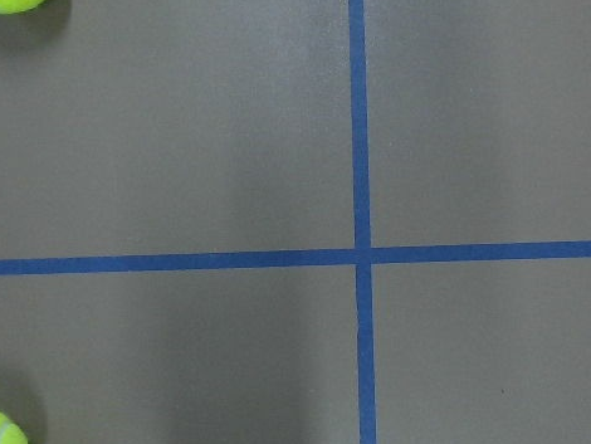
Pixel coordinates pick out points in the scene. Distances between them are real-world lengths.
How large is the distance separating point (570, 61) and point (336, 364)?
24.3cm

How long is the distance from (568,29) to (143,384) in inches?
13.85

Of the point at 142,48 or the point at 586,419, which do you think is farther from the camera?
the point at 142,48

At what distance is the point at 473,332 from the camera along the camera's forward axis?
34.9 cm

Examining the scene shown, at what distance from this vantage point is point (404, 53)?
375 millimetres

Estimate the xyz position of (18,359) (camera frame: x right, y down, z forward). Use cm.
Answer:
(-17.6, 8.7, 37.7)

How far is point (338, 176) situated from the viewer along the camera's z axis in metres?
0.370

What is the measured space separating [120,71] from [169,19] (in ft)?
0.155

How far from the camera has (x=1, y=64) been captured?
402 millimetres

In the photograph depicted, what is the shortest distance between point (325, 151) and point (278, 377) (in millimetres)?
145

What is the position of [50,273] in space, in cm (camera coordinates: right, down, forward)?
(-15.7, 3.3, 38.2)

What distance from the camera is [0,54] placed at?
0.403 meters

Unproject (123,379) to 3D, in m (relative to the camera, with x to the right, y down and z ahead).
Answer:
(-0.107, 0.099, 0.368)

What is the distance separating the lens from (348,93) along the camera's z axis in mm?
376

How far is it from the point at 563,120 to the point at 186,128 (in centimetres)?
24.1

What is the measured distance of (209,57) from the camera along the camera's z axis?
0.388 m

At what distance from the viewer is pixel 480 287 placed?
0.352m

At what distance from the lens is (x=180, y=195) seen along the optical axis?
0.379 m

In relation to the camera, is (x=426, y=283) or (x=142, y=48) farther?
(x=142, y=48)

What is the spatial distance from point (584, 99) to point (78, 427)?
0.378m

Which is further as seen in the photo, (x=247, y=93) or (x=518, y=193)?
(x=247, y=93)
